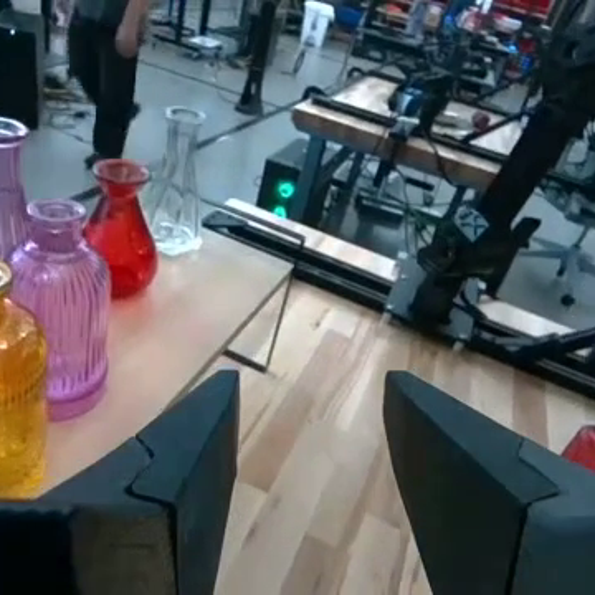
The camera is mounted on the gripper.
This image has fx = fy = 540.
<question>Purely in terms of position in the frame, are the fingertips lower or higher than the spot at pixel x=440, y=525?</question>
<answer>higher</answer>
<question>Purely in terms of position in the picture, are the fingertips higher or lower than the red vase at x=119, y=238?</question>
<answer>lower</answer>
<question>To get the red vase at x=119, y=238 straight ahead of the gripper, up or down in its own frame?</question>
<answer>down</answer>
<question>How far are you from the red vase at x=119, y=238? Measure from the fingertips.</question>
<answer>approx 346 millimeters</answer>
